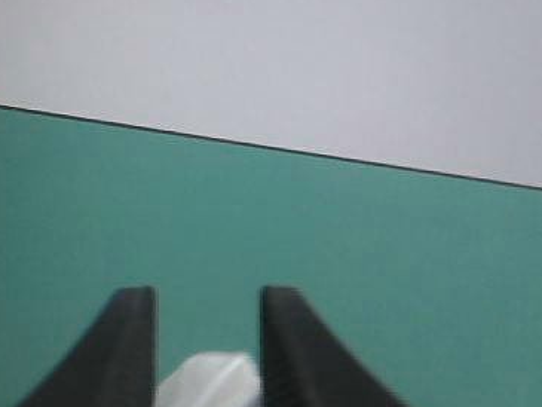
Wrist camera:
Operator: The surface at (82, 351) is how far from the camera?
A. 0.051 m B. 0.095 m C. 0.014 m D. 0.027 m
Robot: B
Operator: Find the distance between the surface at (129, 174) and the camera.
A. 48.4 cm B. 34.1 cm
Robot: B
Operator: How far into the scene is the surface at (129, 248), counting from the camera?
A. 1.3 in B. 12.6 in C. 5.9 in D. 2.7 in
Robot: B
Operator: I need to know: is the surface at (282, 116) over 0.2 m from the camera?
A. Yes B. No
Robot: A
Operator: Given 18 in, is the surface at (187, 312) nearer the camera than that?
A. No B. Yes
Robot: B
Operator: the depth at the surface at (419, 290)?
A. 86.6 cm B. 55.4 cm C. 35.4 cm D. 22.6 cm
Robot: C
